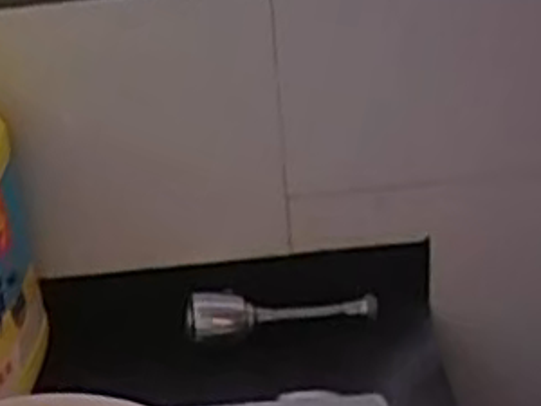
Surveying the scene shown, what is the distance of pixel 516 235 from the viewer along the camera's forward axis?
2.996ft

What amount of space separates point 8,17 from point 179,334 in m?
0.283

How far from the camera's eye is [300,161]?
815 millimetres

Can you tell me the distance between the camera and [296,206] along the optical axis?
863 mm

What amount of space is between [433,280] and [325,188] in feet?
0.505

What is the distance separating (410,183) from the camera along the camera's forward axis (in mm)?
845

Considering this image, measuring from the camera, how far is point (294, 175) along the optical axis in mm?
829

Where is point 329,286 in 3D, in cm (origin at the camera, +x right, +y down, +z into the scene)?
(4.7, 6.8, 87.2)

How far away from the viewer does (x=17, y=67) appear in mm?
835

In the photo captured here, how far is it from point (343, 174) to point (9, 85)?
0.278 meters

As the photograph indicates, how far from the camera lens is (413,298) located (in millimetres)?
887

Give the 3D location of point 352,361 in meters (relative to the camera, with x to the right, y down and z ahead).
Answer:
(0.069, 0.134, 0.899)

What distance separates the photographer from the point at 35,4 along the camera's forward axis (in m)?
0.773

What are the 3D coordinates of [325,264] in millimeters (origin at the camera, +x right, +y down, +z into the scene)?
(44, 50, 869)

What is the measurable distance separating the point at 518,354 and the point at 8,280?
1.552 feet

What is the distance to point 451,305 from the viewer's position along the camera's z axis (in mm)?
954
